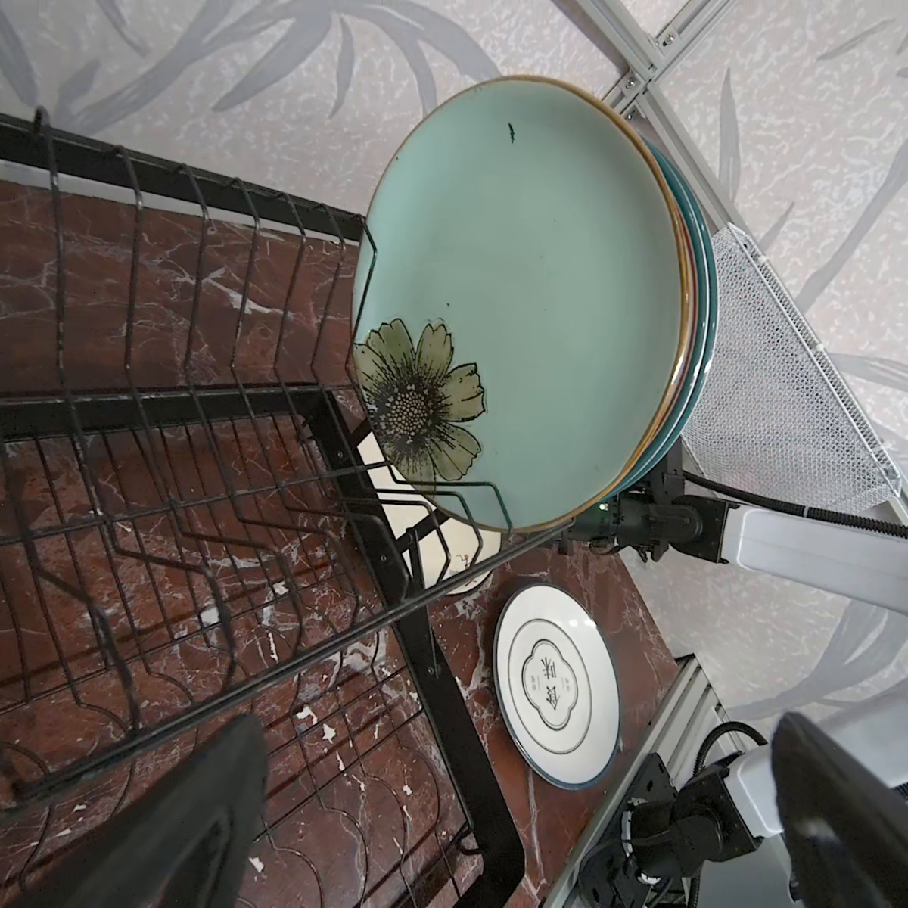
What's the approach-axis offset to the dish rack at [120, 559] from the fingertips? Approximately 22.1 centimeters.
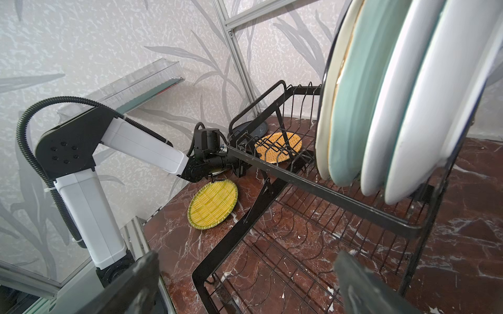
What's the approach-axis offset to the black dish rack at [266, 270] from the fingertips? Approximately 18.0 centimeters.
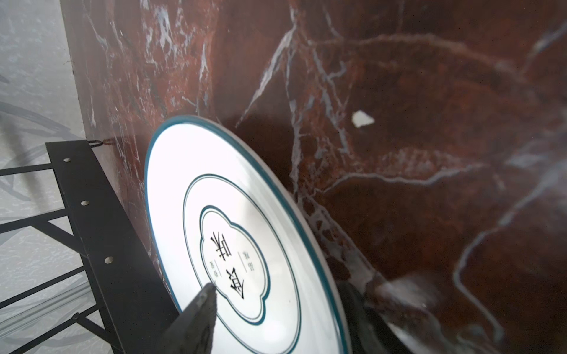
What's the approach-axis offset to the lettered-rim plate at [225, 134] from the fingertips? Approximately 2.6 centimeters.
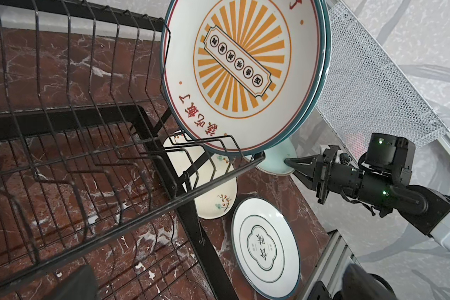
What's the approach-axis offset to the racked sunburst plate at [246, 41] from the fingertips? Approximately 22.2 centimeters.
